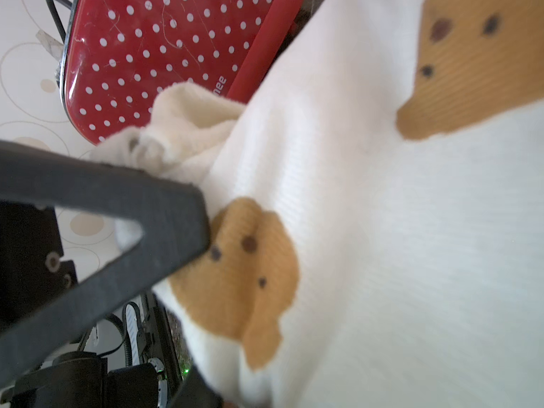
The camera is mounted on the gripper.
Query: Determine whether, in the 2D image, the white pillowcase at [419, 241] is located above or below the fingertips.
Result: Above
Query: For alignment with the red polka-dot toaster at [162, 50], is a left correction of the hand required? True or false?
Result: True
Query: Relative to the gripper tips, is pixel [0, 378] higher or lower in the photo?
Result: Lower
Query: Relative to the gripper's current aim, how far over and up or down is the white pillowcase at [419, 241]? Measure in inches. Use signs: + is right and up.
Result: (1.6, 2.2)
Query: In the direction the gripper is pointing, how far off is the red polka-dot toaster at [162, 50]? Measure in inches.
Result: 8.3
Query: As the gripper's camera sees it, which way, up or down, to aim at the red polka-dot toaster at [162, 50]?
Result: up
